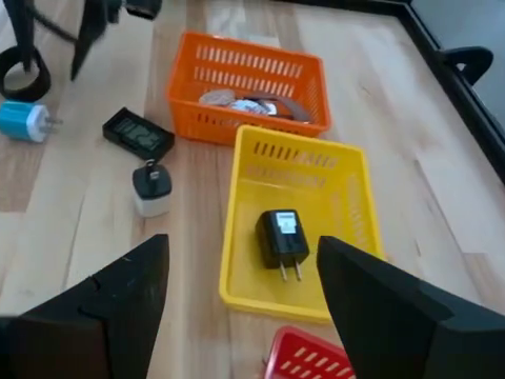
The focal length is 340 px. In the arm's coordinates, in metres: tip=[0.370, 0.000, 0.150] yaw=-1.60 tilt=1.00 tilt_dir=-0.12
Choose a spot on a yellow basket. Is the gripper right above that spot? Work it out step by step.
Yellow basket: at (299, 173)
Going straight down, the gripper lands at: (193, 353)
Gap right in the picture ~ 0.092 m
Gap up in the picture ~ 0.156 m
Picture right, in the arm's axes = (cos(yaw), sin(yaw)) = (cos(-1.60), sin(-1.60)) = (-0.029, -1.000)
Picture up, in the arm's axes = (-sin(yaw), cos(yaw)) = (1.000, -0.029)
Move = gap right * picture right + gap up * picture up = 0.092 * (-0.029, -1.000) + 0.156 * (1.000, -0.029) = (0.153, -0.097) m
New position = tip + move = (0.370, 0.000) + (0.153, -0.097) = (0.523, -0.097) m
Length of the move = sqrt(0.153**2 + (-0.097)**2) = 0.181 m
Lined up (within 0.02 m)? 0.181 >= 0.02, so no
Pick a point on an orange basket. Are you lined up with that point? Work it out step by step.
Orange basket: at (219, 63)
Going straight down, the gripper lands at: (193, 353)
Gap right in the picture ~ 0.015 m
Gap up in the picture ~ 0.290 m
Picture right, in the arm's axes = (cos(yaw), sin(yaw)) = (cos(-1.60), sin(-1.60)) = (-0.029, -1.000)
Picture up, in the arm's axes = (-sin(yaw), cos(yaw)) = (1.000, -0.029)
Move = gap right * picture right + gap up * picture up = 0.015 * (-0.029, -1.000) + 0.290 * (1.000, -0.029) = (0.290, -0.023) m
New position = tip + move = (0.370, 0.000) + (0.290, -0.023) = (0.660, -0.023) m
Length of the move = sqrt(0.290**2 + (-0.023)**2) = 0.291 m
Lined up (within 0.02 m)? 0.291 >= 0.02, so no
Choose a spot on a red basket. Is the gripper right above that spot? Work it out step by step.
Red basket: at (306, 358)
Going straight down, the gripper lands at: (193, 353)
Gap right in the picture ~ 0.066 m
Gap up in the picture ~ -0.008 m
Picture right, in the arm's axes = (cos(yaw), sin(yaw)) = (cos(-1.60), sin(-1.60)) = (-0.029, -1.000)
Picture up, in the arm's axes = (-sin(yaw), cos(yaw)) = (1.000, -0.029)
Move = gap right * picture right + gap up * picture up = 0.066 * (-0.029, -1.000) + (-0.008) * (1.000, -0.029) = (-0.010, -0.066) m
New position = tip + move = (0.370, 0.000) + (-0.010, -0.066) = (0.360, -0.066) m
Length of the move = sqrt((-0.010)**2 + (-0.066)**2) = 0.067 m
Lined up (within 0.02 m)? 0.067 >= 0.02, so no
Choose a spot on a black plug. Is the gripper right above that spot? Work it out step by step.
Black plug: at (282, 242)
Going straight down, the gripper lands at: (193, 353)
Gap right in the picture ~ 0.061 m
Gap up in the picture ~ 0.073 m
Picture right, in the arm's axes = (cos(yaw), sin(yaw)) = (cos(-1.60), sin(-1.60)) = (-0.029, -1.000)
Picture up, in the arm's axes = (-sin(yaw), cos(yaw)) = (1.000, -0.029)
Move = gap right * picture right + gap up * picture up = 0.061 * (-0.029, -1.000) + 0.073 * (1.000, -0.029) = (0.071, -0.063) m
New position = tip + move = (0.370, 0.000) + (0.071, -0.063) = (0.441, -0.063) m
Length of the move = sqrt(0.071**2 + (-0.063)**2) = 0.095 m
Lined up (within 0.02 m)? 0.095 >= 0.02, so no
